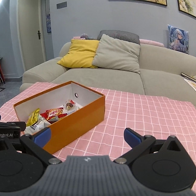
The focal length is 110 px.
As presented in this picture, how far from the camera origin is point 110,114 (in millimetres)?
476

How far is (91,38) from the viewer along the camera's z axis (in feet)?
4.161

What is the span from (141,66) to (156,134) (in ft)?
3.025

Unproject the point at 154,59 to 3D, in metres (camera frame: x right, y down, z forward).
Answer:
(0.631, -0.421, 1.088)

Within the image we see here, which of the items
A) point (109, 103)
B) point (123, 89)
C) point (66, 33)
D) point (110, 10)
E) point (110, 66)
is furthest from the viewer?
point (66, 33)

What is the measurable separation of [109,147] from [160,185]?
32.5 centimetres

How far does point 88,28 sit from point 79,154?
145.7 cm

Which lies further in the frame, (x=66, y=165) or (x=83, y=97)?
(x=83, y=97)

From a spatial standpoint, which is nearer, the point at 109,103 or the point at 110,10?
the point at 109,103

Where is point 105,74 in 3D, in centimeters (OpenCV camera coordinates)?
(5.7, -18.1, 87.3)

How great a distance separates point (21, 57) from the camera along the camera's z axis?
1866 mm

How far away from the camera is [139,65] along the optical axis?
1.131m

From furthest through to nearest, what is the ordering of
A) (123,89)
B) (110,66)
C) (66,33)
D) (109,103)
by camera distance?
1. (66,33)
2. (110,66)
3. (123,89)
4. (109,103)

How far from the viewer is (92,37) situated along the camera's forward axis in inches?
52.39

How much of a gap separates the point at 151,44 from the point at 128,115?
1111 mm

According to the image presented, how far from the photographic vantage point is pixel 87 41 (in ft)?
3.682

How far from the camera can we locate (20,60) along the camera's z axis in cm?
189.0

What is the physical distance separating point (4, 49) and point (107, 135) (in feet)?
8.758

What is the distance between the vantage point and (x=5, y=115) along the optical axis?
43.5 cm

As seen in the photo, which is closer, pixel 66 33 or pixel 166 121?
pixel 166 121

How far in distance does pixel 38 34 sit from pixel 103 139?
2.976 meters

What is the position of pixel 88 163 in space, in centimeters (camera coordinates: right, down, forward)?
(-0.4, 3.5, 5.3)

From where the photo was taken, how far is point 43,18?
6.899ft
